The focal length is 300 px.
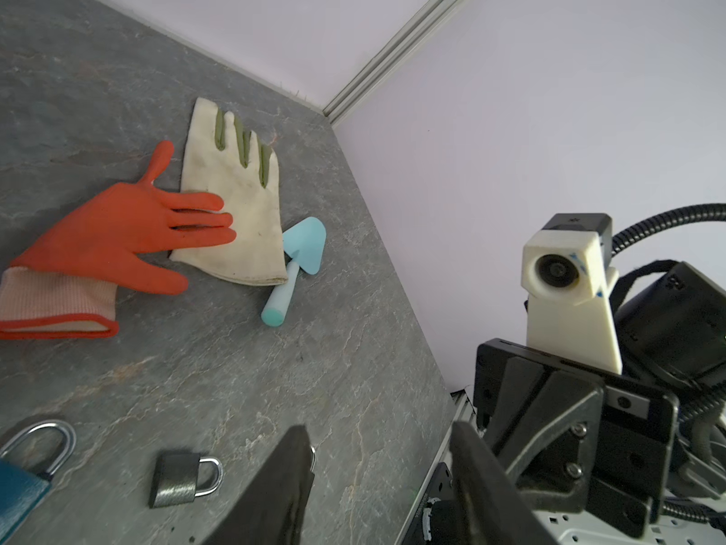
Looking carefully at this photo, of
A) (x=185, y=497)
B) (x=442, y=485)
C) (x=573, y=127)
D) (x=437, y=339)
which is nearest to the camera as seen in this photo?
(x=185, y=497)

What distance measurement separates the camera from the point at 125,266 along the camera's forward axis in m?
0.257

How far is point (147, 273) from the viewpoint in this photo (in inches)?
10.62

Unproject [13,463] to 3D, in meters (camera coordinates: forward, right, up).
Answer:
(0.194, -0.209, -0.107)

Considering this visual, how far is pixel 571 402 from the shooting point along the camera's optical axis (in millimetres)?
144

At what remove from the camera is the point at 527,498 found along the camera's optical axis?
0.450 feet

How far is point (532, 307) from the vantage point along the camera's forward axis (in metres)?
0.182

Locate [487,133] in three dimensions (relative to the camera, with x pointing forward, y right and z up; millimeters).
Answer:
(616, 256, 268)

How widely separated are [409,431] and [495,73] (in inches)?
25.62

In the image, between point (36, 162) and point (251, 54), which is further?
point (251, 54)

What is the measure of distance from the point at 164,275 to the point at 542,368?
0.991 ft

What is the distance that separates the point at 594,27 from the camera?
0.515 m

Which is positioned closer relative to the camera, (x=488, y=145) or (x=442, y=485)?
(x=442, y=485)

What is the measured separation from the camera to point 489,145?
0.617 metres

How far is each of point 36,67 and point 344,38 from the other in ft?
1.654

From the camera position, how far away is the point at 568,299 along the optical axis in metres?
0.156

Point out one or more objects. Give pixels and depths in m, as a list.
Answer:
- light blue trowel [299, 255]: 0.447 m

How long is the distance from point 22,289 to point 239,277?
0.167 metres
